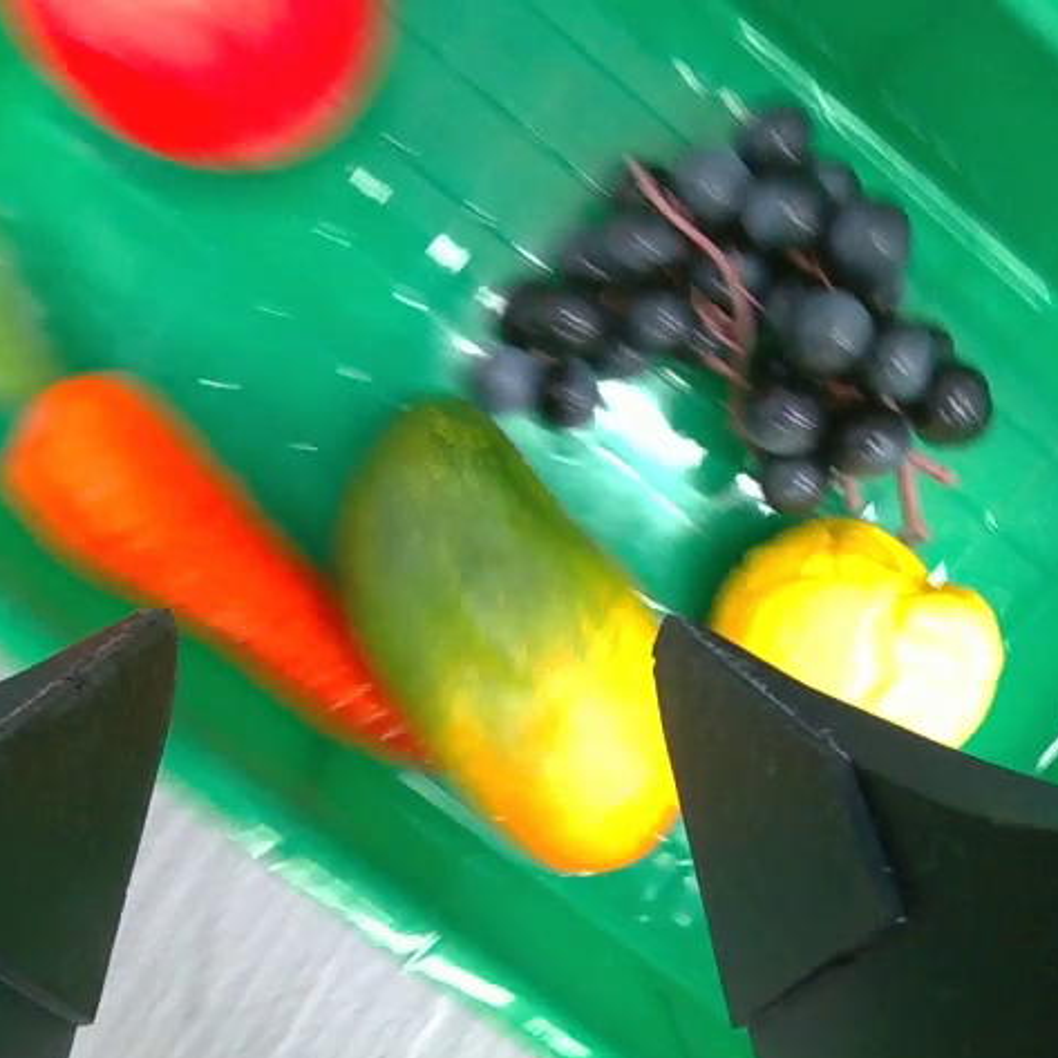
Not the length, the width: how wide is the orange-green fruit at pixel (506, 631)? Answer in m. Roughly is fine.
About 0.06 metres.

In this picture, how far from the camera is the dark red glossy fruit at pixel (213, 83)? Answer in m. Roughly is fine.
About 0.18 metres.

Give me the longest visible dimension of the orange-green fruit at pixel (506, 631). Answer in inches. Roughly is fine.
About 5 inches.

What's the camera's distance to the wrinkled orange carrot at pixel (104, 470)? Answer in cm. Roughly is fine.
About 20 centimetres.

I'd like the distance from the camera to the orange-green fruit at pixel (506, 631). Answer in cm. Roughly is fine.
About 19 centimetres.

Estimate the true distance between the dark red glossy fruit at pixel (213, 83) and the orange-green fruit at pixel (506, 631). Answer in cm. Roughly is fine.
About 13 centimetres.

